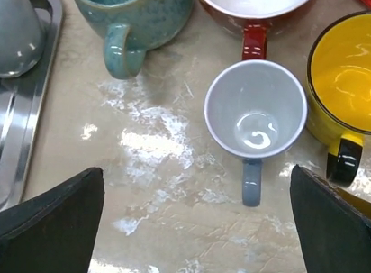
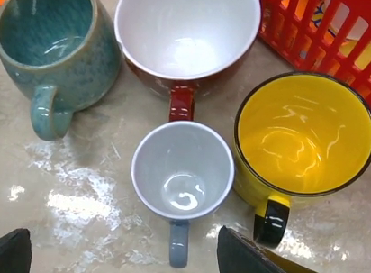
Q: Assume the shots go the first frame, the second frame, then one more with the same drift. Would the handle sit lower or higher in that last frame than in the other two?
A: lower
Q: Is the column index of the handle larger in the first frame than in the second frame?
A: yes
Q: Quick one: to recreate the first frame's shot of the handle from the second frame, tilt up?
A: no
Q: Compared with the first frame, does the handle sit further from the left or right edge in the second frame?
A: right
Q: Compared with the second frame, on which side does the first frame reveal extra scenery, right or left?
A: left
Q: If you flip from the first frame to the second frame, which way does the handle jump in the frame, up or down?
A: down
